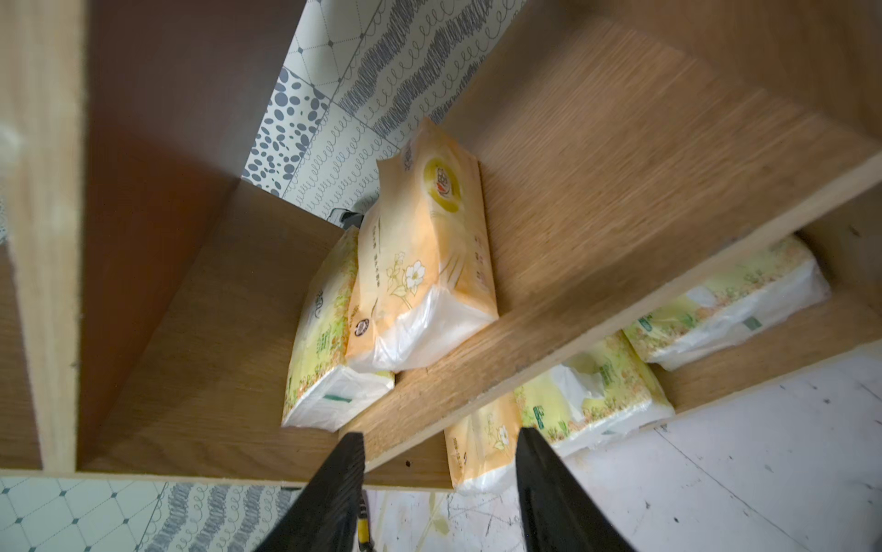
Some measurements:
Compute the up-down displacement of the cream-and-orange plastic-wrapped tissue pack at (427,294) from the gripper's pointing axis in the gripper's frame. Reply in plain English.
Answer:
For the arm to point straight at the cream-and-orange plastic-wrapped tissue pack at (427,294), its up/down shift in the gripper's own frame is 1.9 cm up.
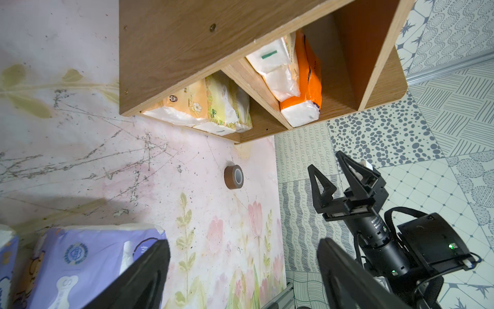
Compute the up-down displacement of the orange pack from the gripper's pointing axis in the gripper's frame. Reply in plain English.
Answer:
For the arm to point straight at the orange pack, its up/down shift in the gripper's own frame is 7.5 cm up.
